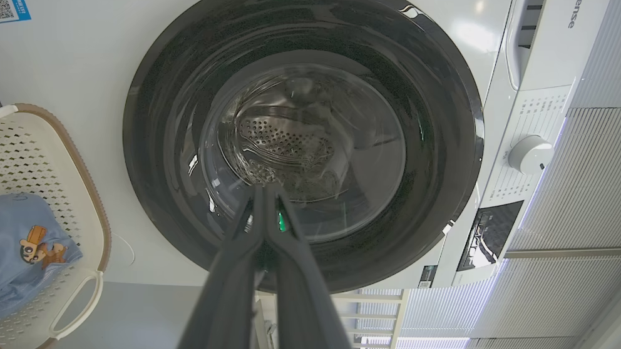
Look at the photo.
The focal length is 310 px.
### Ignore everything else; how wide is the white dial? Use a full sentence.
The white dial is roughly 49 millimetres across.

### which one is more distant the white dial or the detergent drawer
Use a full sentence.
In this photo, of the white dial and the detergent drawer, the more distant one is the white dial.

